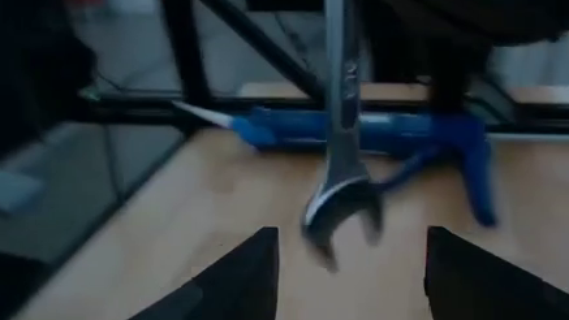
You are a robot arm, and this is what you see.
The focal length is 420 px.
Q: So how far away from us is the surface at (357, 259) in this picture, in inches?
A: Approximately 15.0 in.
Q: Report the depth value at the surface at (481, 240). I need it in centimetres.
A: Estimated at 38.1 cm.
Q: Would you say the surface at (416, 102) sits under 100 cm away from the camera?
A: yes
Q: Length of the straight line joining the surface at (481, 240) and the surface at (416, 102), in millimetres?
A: Just about 286 mm.
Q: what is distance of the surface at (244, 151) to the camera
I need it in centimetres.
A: The depth is 59.0 cm.
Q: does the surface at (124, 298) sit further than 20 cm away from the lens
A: yes
